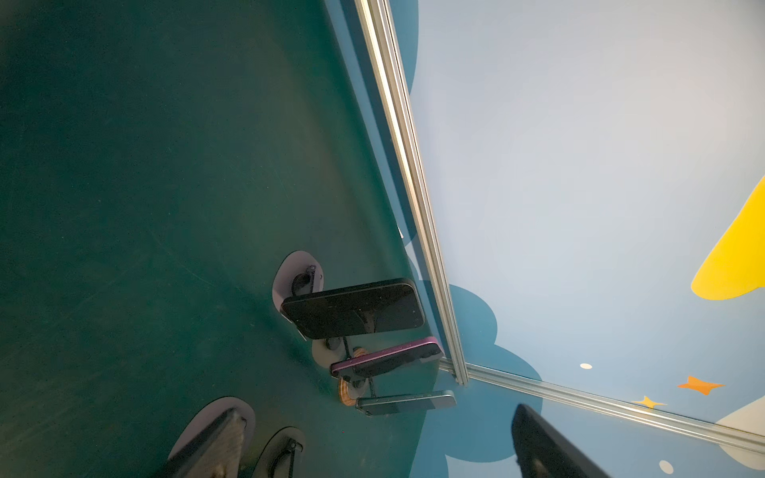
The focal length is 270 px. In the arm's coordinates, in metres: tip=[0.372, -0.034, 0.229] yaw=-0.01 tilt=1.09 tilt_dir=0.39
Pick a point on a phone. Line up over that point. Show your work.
Phone: pixel (373, 307)
Spot straight below the gripper: (121, 323)
Gap right in the image ≈ 0.155 m
Gap up in the image ≈ -0.010 m (as if seen from straight overhead; perspective puts the point's pixel above the landing spot)
Image right, in the arm's axes = (cos(yaw), sin(yaw)) = (cos(-0.01), sin(-0.01)) = (1.000, -0.010)
Image up, in the arm's axes = (-sin(yaw), cos(yaw)) = (0.010, 1.000)
Move = gap right × image right + gap up × image up = 0.155 × (1.000, -0.010) + (-0.010) × (0.010, 1.000) = (0.155, -0.012) m
Goal = tip + move = (0.372, -0.034) + (0.155, -0.012) = (0.527, -0.046) m
Distance to move = √(0.155² + (-0.012)²) = 0.155 m
Already lined up (within 0.02 m)? 0.155 ≥ 0.02, so no
